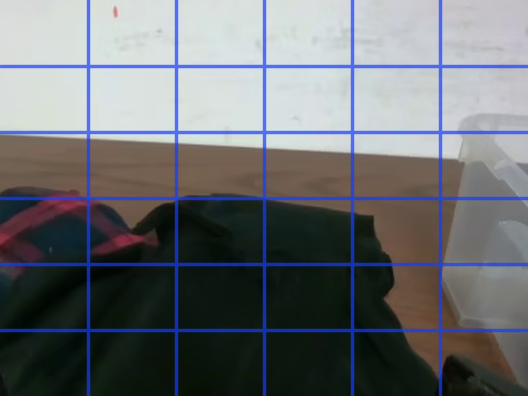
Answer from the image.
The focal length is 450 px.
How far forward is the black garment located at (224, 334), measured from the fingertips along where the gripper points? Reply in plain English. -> Something like 6 in.
